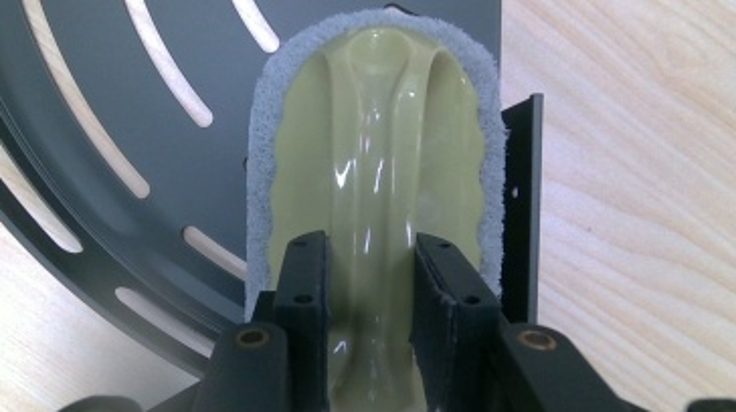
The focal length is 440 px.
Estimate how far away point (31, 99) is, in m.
0.180
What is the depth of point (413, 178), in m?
0.095
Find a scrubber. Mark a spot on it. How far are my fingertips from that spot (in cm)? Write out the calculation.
Where the fingertips would meet: pixel (363, 267), depth ~ 11.2 cm
Scrubber: pixel (375, 170), depth ~ 9.3 cm
Forward = object depth - fingertip depth = 9.3 - 11.2 = -1.9 cm
Right of the fingertips ~ 0.1 cm
Down from the fingertips ~ -2.2 cm
Straight-line distance = sqrt(forward**2 + right**2 + down**2) = sqrt((-1.9)**2 + 0.1**2 + (-2.2)**2) = 2.9 cm
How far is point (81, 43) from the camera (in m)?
0.177
